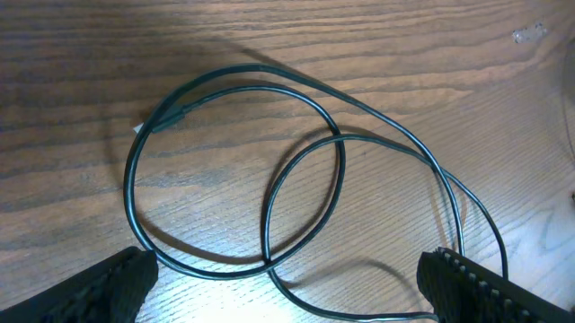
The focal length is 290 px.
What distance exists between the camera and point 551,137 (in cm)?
37.4

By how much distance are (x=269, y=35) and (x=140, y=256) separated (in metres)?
0.163

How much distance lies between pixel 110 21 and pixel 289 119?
11.9 centimetres

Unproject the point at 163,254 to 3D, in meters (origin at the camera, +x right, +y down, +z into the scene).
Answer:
(-0.072, 0.053, 0.166)

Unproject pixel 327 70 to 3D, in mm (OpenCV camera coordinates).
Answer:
(29, -70, 222)

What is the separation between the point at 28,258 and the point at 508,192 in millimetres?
419

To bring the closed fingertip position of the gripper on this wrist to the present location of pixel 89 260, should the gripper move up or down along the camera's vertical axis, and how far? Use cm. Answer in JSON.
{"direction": "down", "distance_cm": 1.8}

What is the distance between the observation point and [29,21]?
5.65 inches

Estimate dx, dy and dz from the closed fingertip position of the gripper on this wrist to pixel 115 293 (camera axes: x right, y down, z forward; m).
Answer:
(-0.047, 0.003, -0.016)

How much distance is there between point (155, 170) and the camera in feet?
0.547

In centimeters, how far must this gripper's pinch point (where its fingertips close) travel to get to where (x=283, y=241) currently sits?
10.8

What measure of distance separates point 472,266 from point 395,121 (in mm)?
184

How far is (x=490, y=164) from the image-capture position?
1.026 ft

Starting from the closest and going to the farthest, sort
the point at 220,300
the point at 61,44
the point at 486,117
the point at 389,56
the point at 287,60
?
the point at 61,44, the point at 220,300, the point at 287,60, the point at 389,56, the point at 486,117

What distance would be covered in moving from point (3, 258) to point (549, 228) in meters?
0.517

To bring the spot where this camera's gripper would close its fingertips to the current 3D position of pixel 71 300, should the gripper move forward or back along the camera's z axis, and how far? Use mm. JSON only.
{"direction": "back", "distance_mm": 31}

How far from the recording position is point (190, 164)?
17.5cm

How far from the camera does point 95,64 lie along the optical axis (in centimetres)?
15.5

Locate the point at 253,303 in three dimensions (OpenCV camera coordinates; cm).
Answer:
(-2.4, 9.3, 19.0)

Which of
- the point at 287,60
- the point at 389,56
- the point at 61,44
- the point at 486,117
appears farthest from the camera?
the point at 486,117

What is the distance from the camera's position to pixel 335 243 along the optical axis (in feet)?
0.722

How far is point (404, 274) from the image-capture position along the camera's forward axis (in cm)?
25.1

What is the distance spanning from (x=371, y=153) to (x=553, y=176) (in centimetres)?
30.8

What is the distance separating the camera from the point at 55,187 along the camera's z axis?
5.74 inches

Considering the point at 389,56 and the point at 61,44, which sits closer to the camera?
the point at 61,44

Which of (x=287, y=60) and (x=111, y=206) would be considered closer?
(x=111, y=206)

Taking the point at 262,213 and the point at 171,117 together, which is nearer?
the point at 171,117
